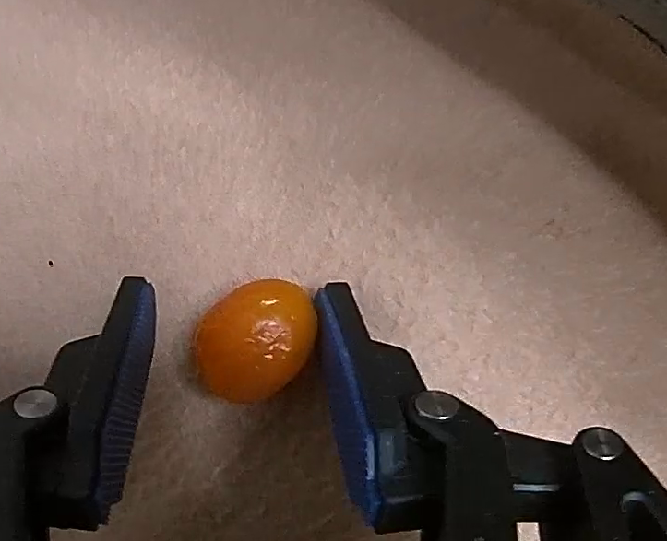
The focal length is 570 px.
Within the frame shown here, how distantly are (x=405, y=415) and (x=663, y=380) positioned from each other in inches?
2.97

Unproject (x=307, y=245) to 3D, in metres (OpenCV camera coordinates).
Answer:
(-0.006, -0.006, 0.131)

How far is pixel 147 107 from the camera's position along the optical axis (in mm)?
138

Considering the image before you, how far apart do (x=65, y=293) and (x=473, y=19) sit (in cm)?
12.5

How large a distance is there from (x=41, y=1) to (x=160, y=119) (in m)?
0.063

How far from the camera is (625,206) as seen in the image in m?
0.121

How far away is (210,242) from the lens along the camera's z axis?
13.4 cm

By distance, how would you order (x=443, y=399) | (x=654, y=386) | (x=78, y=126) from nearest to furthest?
1. (x=443, y=399)
2. (x=654, y=386)
3. (x=78, y=126)

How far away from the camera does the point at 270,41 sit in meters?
0.135

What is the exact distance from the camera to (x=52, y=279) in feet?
0.453

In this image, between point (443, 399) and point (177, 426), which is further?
point (177, 426)

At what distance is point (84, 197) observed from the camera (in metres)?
0.139

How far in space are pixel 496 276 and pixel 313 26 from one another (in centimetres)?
7.5

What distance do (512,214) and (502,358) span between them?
3.2cm

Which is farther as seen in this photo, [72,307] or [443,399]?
[72,307]

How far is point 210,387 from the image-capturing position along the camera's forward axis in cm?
12.1

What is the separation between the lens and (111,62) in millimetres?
140

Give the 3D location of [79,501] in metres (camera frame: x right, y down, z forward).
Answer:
(-0.031, 0.032, 0.065)

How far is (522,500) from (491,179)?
74 mm

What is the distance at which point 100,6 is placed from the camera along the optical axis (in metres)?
0.142

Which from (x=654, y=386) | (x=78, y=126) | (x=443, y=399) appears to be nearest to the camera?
(x=443, y=399)

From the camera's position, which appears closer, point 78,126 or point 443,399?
point 443,399

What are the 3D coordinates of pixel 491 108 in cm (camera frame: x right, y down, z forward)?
(3.8, -3.6, 12.7)
